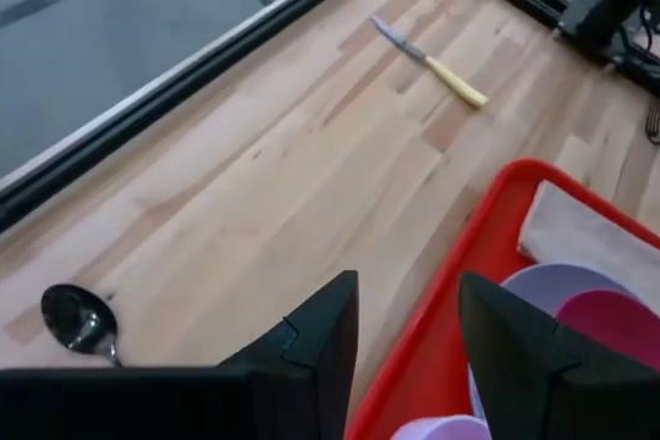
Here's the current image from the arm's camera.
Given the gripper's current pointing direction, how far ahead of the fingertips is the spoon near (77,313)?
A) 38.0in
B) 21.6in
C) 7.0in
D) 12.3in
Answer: C
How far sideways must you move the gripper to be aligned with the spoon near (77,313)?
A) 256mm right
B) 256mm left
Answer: B
